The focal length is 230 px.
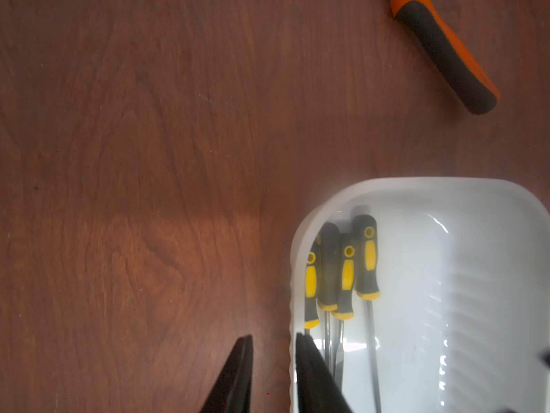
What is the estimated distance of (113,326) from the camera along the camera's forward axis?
0.554 feet

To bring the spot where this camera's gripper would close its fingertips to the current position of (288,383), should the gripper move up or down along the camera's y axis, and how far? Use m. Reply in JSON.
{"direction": "down", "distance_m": 0.083}

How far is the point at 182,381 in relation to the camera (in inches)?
6.94

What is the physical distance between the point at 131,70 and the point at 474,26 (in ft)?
0.903

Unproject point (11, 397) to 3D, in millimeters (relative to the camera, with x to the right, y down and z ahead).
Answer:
(-185, 126, 163)

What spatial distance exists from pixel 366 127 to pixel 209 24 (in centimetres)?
13.9

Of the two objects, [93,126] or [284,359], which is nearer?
[93,126]

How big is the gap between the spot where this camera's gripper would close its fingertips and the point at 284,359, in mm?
110

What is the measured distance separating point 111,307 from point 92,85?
14.7cm

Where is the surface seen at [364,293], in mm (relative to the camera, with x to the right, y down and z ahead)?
(72, 65, 184)

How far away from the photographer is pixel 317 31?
17.9 cm

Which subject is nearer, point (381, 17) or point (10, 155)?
point (10, 155)

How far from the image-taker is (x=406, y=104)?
0.189 m

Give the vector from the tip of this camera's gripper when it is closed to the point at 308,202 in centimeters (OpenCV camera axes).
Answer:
(2.5, -5.4, 8.8)

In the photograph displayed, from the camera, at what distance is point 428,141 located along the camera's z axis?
19.2cm

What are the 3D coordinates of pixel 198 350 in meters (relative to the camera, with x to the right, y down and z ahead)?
(-0.058, 0.104, 0.177)

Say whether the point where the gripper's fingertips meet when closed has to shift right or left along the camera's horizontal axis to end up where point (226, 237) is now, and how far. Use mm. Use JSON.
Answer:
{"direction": "left", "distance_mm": 38}

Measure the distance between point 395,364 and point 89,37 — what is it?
0.331 metres

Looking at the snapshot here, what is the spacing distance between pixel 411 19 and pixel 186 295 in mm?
265

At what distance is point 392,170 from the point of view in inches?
7.44

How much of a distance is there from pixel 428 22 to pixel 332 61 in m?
0.078

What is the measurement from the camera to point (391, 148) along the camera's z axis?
0.189 meters

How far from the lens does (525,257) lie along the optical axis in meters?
0.180

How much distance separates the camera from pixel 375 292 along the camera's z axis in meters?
0.187
